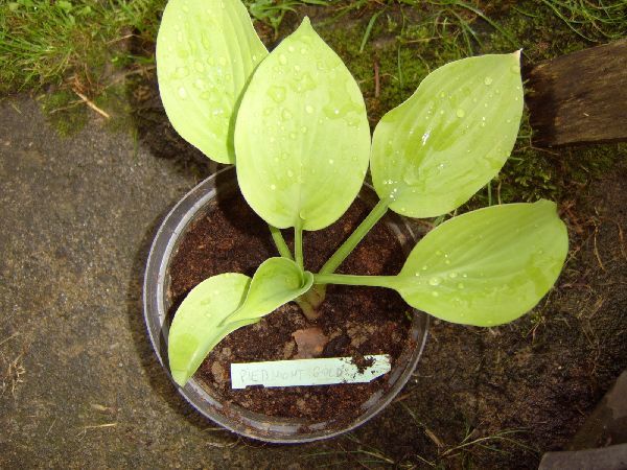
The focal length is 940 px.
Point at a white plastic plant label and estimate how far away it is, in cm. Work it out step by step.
Position in the image: (306, 371)
Endpoints: (231, 377), (390, 367)
Apparent span = √((390 - 231)² + (377 - 367)²) = 159 px
Real span ≈ 10.0 cm
Depth = focal length × real span / apparent span = 940 × 10.0 / 159 = 59.1 cm
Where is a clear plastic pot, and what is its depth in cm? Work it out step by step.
Position in the image: (200, 389)
Endpoints: (156, 240), (369, 418)
Apparent span = √((369 - 156)² + (418 - 240)²) = 278 px
Real span ≈ 17.3 cm
Depth = focal length × real span / apparent span = 940 × 17.3 / 278 = 58.5 cm
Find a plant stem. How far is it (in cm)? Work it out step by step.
Position in the image: (355, 280)
Endpoints: (314, 278), (397, 280)
Apparent span = √((397 - 314)² + (280 - 278)²) = 83 px
Real span ≈ 4.7 cm
Depth = focal length × real span / apparent span = 940 × 4.7 / 83 = 53.2 cm
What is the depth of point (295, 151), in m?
0.508
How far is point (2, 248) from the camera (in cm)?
70.1
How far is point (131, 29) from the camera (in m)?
0.707
